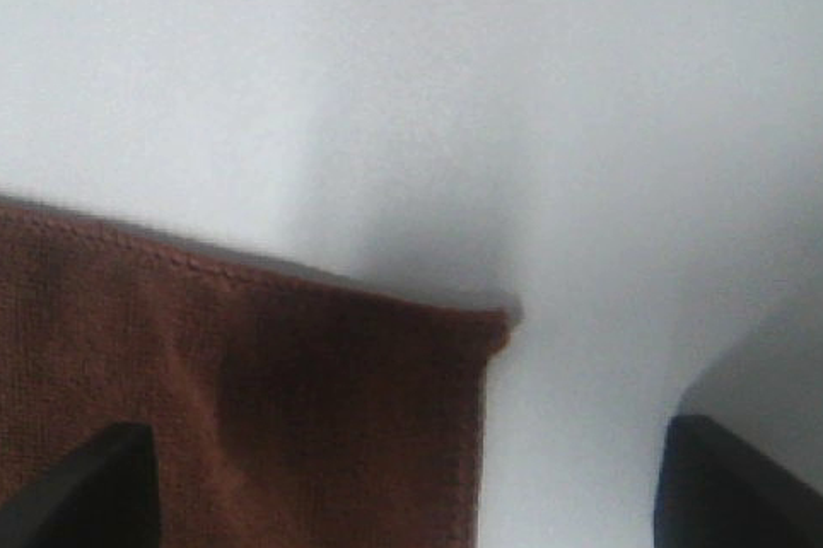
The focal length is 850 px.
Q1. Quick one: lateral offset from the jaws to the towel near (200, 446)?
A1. Left by 1.3 in.

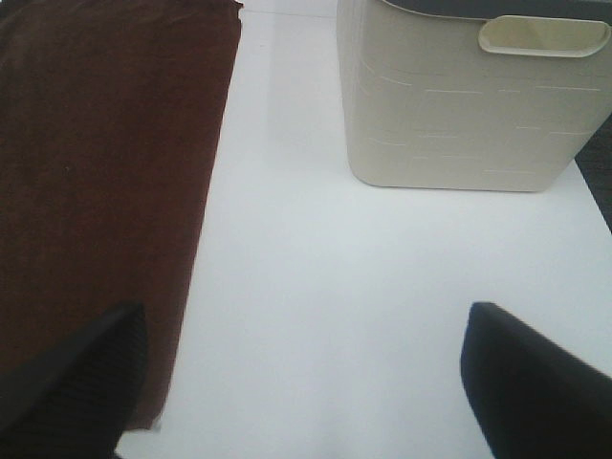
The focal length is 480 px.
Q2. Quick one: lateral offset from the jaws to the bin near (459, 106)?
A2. Right by 5.2 in.

